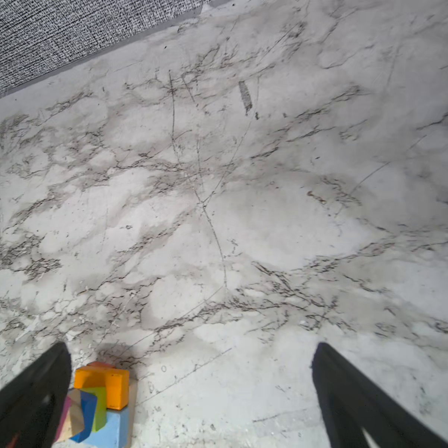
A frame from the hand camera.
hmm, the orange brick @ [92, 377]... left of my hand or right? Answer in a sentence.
The orange brick @ [92, 377] lies to the gripper's left.
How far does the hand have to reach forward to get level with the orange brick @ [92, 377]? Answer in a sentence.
The forward distance from the fingertips along the approach axis to the orange brick @ [92, 377] is 0.096 m.
